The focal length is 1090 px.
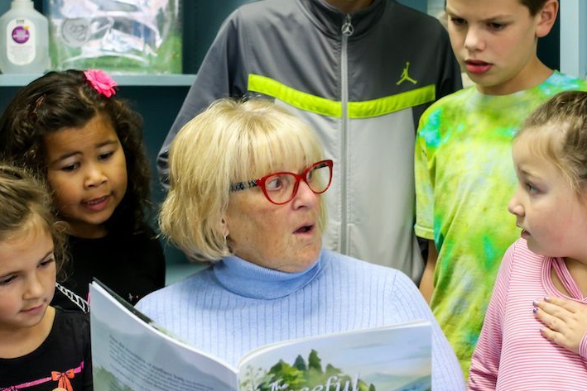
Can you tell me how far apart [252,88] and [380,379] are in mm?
1035

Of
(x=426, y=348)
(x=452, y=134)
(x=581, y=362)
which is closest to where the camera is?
(x=426, y=348)

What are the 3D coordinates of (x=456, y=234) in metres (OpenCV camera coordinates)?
(0.29, 0.07, 1.95)

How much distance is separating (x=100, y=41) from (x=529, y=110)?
1.15m

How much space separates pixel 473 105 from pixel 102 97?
70 cm

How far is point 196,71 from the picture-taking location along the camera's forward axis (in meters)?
3.10

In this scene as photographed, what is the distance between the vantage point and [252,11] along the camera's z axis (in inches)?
87.1

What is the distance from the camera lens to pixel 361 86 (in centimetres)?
217

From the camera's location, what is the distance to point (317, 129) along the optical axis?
2.18 meters

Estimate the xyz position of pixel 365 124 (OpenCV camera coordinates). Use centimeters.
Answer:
(14, -14, 217)

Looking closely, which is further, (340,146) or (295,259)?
(340,146)

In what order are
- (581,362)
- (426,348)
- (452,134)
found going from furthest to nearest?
(452,134) → (581,362) → (426,348)

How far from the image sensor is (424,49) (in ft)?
7.26

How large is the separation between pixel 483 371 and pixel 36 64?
4.31 ft

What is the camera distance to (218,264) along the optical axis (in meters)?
1.72

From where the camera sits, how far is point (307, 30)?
219 centimetres

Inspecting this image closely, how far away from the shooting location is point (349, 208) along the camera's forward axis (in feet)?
7.16

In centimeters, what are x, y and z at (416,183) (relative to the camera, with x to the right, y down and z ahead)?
(24, -2, 209)

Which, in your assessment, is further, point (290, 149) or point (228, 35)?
point (228, 35)

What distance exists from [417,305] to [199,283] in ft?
1.12

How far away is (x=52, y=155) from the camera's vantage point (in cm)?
201

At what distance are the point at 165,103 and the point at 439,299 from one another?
1300mm

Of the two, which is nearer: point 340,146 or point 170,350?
point 170,350
